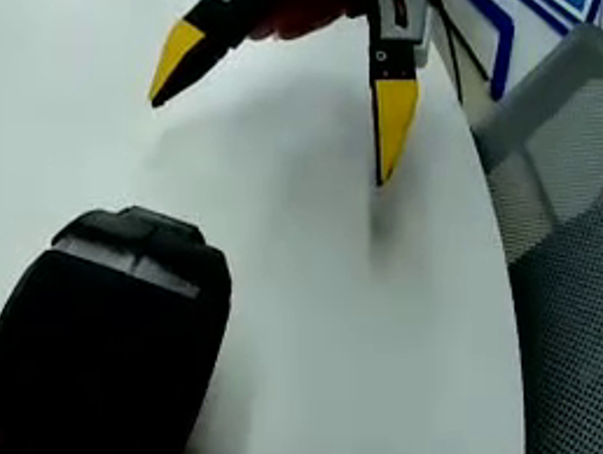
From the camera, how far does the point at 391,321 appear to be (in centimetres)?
23.4

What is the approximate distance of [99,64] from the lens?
1.037 ft

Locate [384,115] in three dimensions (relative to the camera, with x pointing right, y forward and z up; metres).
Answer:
(0.043, 0.238, 0.053)

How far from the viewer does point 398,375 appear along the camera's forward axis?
0.697ft

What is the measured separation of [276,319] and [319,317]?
0.068ft

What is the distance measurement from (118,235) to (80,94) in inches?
8.73

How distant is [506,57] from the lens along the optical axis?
2.883 m

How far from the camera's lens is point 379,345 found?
22.0 cm

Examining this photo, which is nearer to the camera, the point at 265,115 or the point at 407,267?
the point at 407,267

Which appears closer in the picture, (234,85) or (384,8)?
(384,8)

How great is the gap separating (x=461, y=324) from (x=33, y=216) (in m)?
0.221

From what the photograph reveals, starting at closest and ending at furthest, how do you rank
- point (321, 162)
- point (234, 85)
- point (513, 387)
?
1. point (513, 387)
2. point (321, 162)
3. point (234, 85)

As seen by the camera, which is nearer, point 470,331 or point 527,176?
point 470,331

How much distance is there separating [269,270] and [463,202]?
17.5 cm

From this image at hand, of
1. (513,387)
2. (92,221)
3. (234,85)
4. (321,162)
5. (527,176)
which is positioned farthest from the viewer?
(527,176)

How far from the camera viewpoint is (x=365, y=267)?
9.97 inches

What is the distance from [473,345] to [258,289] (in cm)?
11.9

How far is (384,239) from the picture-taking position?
27.4cm

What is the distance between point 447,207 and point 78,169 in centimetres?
23.3

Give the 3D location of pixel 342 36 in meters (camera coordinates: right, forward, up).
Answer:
(0.056, 0.514, 0.203)

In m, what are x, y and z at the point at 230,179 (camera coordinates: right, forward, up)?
(-0.038, 0.265, 0.026)

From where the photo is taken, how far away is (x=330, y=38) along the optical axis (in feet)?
1.622

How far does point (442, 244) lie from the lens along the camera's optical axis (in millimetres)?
293
